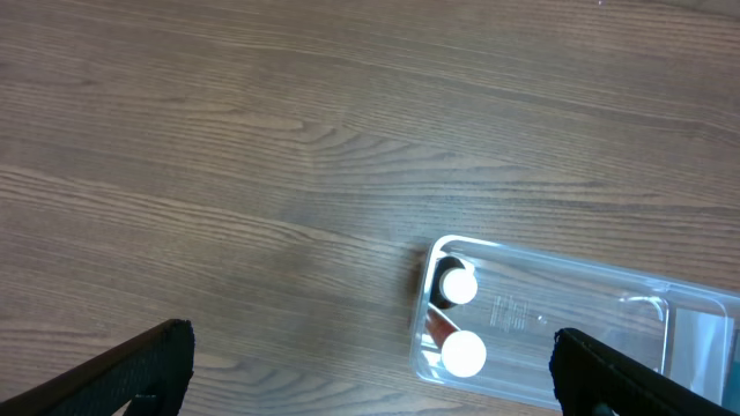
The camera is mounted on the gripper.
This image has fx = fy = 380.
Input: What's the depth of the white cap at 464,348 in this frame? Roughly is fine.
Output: Somewhere near 29 cm.
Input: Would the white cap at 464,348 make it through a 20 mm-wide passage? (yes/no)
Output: No.
